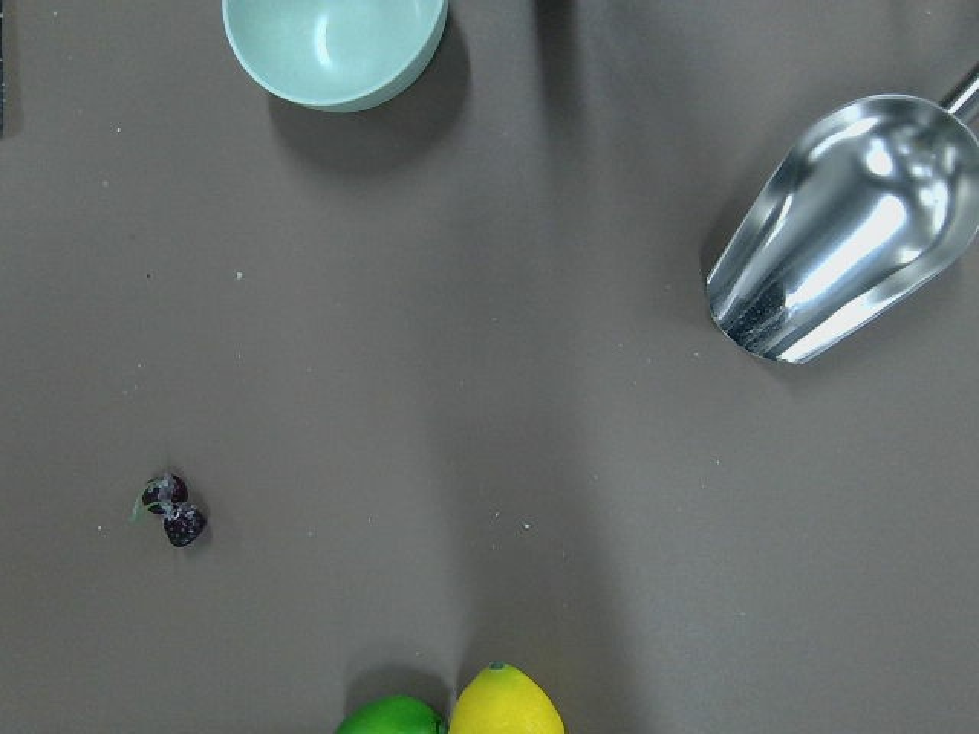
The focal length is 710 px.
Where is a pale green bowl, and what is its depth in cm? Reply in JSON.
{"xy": [334, 46], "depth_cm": 44.7}
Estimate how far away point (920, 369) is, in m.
0.386
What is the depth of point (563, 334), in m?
0.423
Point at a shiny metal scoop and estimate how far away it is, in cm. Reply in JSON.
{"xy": [835, 230], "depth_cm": 37.1}
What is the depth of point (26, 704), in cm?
49.5
